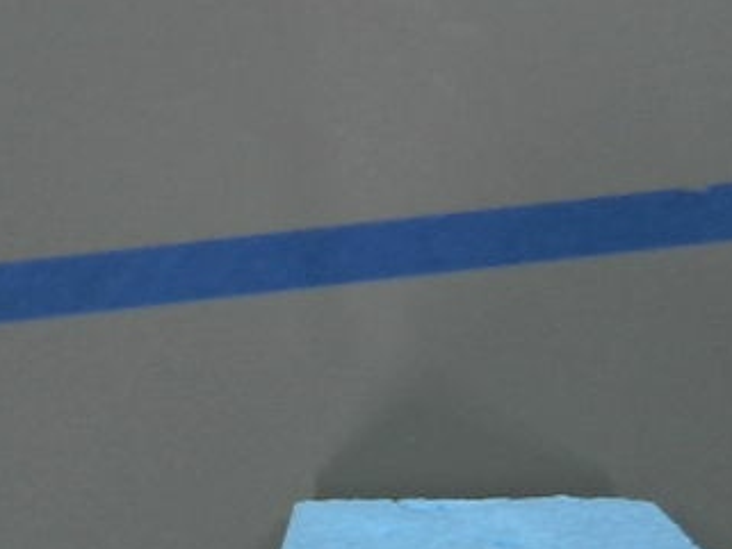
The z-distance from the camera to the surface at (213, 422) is 18.7 cm.
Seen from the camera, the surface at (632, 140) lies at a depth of 18.6 cm.
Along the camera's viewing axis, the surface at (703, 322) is 18.7 cm out.
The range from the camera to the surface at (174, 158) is 18.6 cm.
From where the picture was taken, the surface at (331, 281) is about 18.7 cm away.
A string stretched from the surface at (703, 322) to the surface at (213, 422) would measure 8.8 cm.
